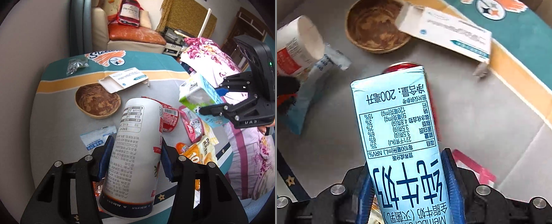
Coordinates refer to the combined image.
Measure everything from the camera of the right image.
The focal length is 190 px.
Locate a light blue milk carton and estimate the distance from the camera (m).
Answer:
[401,142], 0.090 m

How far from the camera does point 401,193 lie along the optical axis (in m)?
0.089

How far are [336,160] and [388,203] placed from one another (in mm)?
160

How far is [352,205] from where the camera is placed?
0.072m

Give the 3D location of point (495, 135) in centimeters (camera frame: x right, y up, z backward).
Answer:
(10.8, -3.1, -24.0)

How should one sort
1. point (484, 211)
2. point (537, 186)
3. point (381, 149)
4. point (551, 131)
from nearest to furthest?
1. point (484, 211)
2. point (381, 149)
3. point (537, 186)
4. point (551, 131)

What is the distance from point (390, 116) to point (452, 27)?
202mm

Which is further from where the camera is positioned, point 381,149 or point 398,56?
point 398,56

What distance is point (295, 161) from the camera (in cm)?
22.1

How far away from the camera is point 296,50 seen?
11.8 cm

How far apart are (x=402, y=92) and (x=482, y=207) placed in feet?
0.208

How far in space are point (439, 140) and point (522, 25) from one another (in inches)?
10.62

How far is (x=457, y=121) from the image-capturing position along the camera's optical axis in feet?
0.801

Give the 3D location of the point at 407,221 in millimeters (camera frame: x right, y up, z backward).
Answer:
(-4, -58, -91)

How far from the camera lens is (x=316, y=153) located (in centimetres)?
22.6

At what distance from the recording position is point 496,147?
235 mm

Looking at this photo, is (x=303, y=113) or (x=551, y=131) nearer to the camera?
(x=303, y=113)

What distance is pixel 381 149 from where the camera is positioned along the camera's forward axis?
0.090 m
